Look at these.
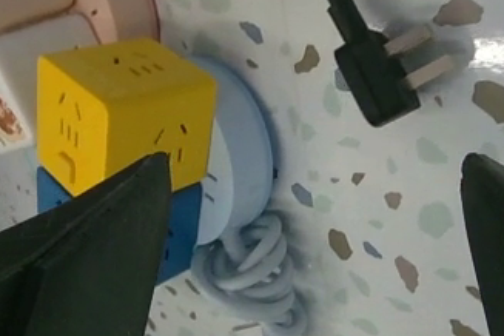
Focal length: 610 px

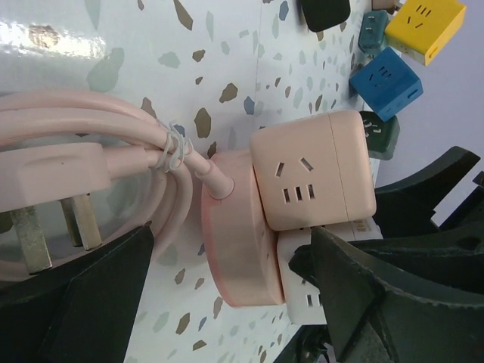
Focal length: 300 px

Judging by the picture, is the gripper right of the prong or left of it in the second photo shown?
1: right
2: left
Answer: 1
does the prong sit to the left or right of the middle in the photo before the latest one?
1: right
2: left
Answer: 1
